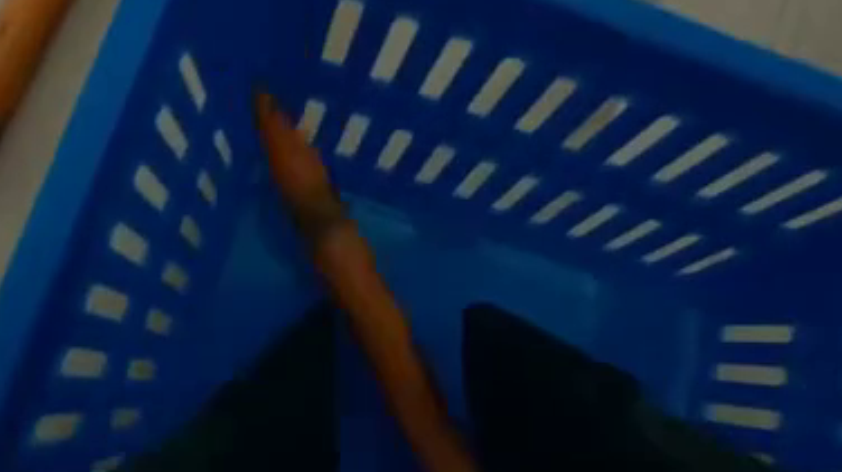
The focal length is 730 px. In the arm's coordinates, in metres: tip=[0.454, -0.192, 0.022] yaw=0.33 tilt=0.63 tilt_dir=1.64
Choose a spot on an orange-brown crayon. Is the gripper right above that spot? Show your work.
Orange-brown crayon: at (375, 334)
Going straight down, the gripper lands at: (402, 346)
Offset right in the image ≈ -0.005 m
Offset up in the image ≈ 0.002 m
Image right, in the arm's axes = (cos(yaw), sin(yaw)) = (cos(0.33), sin(0.33)) = (0.946, 0.324)
Image up, in the arm's axes = (-sin(yaw), cos(yaw)) = (-0.324, 0.946)
Move = offset right · image right + offset up · image up = -0.005 · (0.946, 0.324) + 0.002 · (-0.324, 0.946) = (-0.005, 0.000) m
New position = tip + move = (0.454, -0.192) + (-0.005, 0.000) = (0.449, -0.192) m
Distance to move = √((-0.005)² + 0.000²) = 0.005 m
Lined up (within 0.02 m)? 0.005 < 0.02, so yes
